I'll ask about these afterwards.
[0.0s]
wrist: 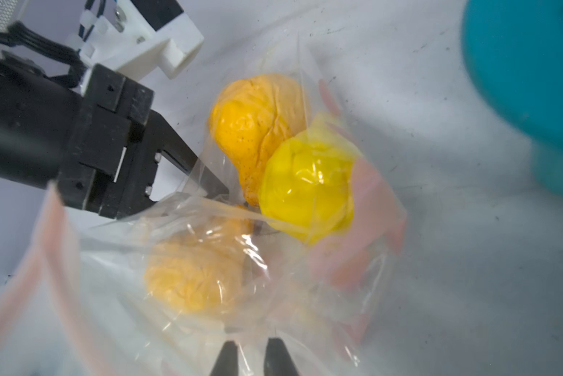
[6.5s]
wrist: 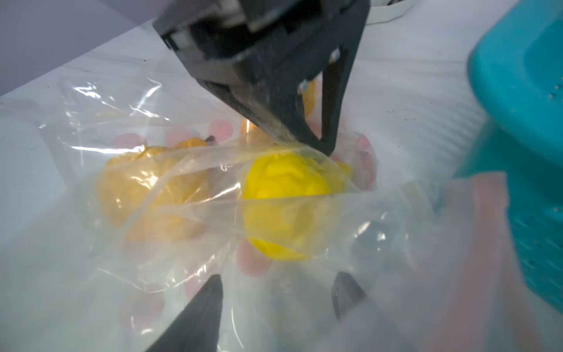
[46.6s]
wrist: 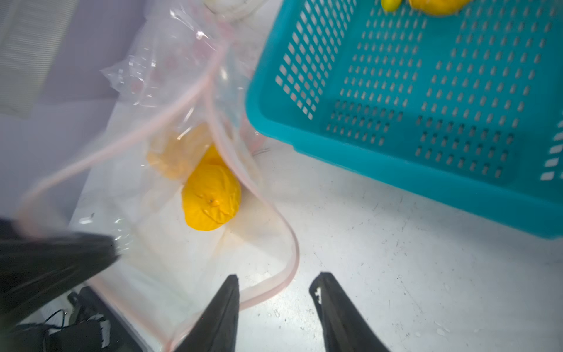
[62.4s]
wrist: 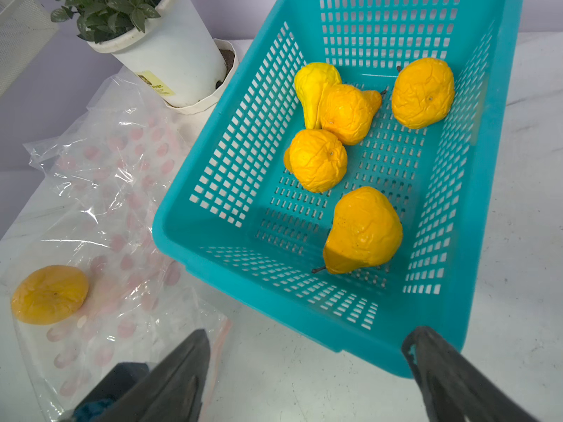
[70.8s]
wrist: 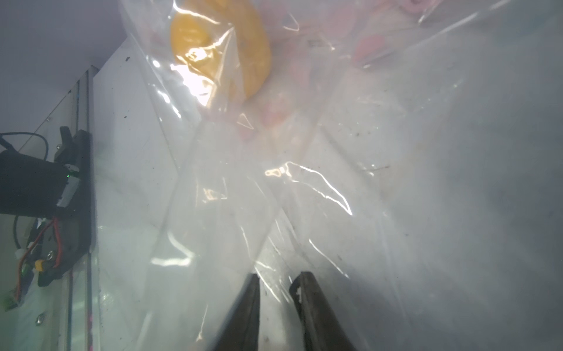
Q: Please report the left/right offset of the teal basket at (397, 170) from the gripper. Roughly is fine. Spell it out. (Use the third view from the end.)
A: Right seven centimetres.
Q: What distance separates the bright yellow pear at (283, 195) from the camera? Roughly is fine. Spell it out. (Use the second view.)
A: Eleven centimetres.
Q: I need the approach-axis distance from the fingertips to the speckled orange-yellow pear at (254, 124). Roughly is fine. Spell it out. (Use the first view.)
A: Nine centimetres.
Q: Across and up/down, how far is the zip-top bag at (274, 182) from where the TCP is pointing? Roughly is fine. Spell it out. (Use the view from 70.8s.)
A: Left zero centimetres, then up two centimetres.
